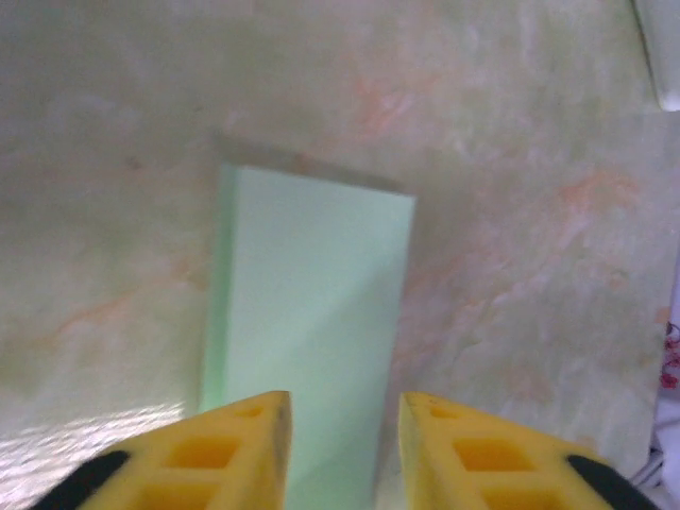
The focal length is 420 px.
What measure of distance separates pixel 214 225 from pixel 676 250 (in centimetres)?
59.0

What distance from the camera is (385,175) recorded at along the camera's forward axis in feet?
0.683

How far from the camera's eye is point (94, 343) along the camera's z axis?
0.455 ft

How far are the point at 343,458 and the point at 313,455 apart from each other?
2.0cm

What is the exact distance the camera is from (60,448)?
136mm

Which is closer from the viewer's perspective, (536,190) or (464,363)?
(464,363)

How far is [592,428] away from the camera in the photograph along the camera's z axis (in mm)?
420

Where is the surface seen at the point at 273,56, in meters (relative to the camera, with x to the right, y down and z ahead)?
(-0.026, -0.079, 0.165)

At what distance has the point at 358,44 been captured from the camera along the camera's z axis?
189 millimetres

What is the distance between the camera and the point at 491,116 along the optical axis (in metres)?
0.255

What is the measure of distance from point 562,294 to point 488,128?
16.8 centimetres

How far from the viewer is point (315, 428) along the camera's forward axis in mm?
200

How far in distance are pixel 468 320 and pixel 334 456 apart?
0.385 ft

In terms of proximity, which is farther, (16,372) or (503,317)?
(503,317)

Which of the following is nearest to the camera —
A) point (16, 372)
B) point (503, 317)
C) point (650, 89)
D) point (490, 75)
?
point (16, 372)

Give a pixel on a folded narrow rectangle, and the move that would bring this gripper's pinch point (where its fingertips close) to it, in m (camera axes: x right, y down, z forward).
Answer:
[308, 298], offset (-0.015, -0.010, 0.094)

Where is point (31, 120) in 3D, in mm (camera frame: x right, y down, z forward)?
(-91, -40, 122)

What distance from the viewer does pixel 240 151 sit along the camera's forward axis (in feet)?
0.530
